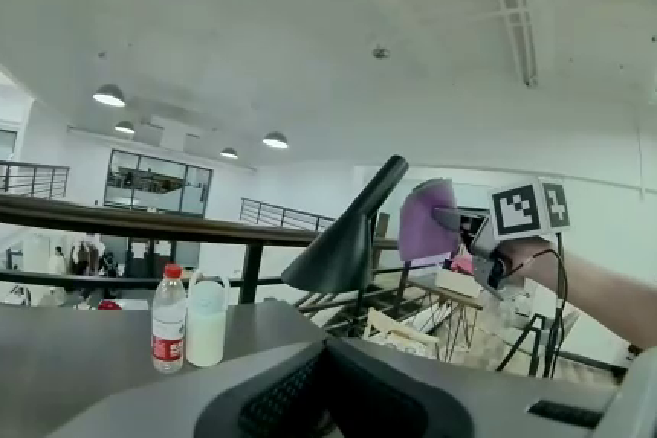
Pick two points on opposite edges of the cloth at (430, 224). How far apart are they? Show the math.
True size ≈ 14.3 cm
Opposite edges: (430, 180), (430, 263)
Size in the image = 263 − 180 = 83 px
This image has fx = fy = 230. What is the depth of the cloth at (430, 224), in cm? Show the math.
Depth = focal length × true size ÷ size in the image = 230 × 14.3 ÷ 83 = 39.6 cm
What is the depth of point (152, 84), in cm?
360.0
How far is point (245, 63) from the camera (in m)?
3.265
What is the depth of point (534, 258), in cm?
22.3
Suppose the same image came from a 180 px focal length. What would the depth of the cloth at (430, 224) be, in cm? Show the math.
Depth = focal length × true size ÷ size in the image = 180 × 14.3 ÷ 83 = 31.0 cm
